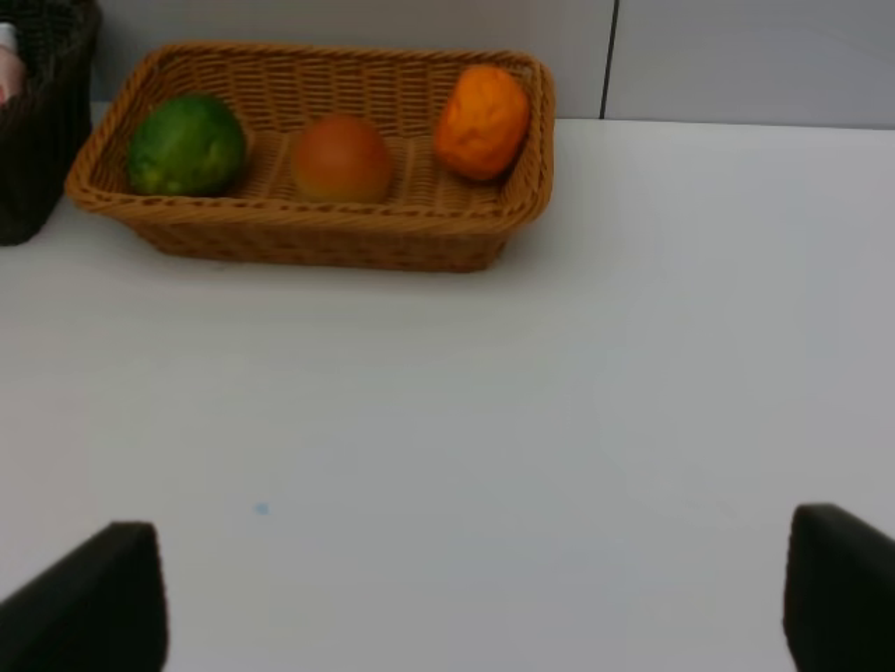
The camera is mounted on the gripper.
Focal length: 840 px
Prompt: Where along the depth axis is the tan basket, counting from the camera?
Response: 52.5 cm

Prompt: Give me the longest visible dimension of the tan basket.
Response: 30.1 cm

